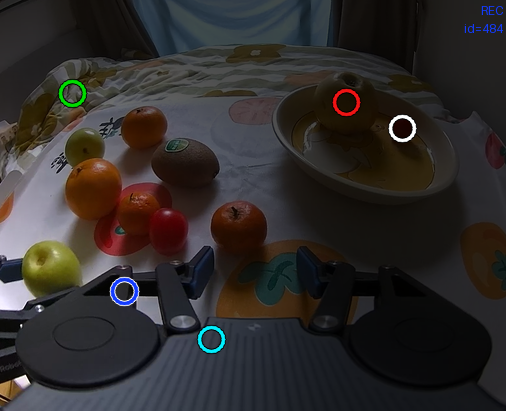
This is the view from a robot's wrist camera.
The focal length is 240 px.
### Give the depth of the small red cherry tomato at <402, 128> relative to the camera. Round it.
22 cm.

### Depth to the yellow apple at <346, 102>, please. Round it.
21 cm.

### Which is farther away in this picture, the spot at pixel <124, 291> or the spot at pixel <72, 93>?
The spot at pixel <72, 93>.

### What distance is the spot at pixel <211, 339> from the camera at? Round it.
5 cm.

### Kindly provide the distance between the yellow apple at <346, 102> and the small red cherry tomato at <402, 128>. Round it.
7 cm.

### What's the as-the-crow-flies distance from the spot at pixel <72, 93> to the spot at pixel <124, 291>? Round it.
119 cm.

